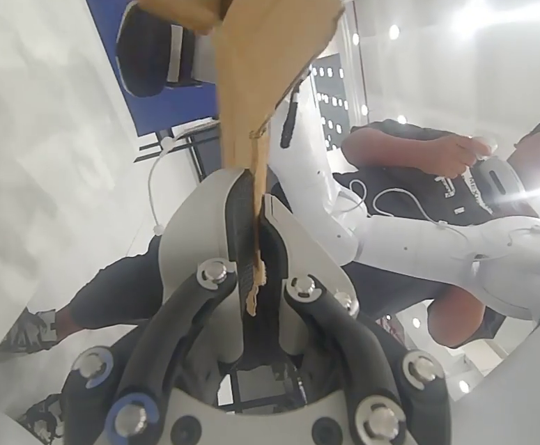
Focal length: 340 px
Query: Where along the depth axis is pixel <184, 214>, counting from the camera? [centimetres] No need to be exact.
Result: 11 cm
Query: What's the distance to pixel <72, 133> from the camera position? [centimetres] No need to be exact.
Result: 32 cm
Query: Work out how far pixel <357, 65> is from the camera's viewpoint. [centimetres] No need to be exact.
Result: 749 cm
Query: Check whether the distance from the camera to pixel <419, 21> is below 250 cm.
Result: nope
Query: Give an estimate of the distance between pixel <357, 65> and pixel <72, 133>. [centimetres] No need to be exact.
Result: 830 cm
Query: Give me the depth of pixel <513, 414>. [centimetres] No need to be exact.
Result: 31 cm
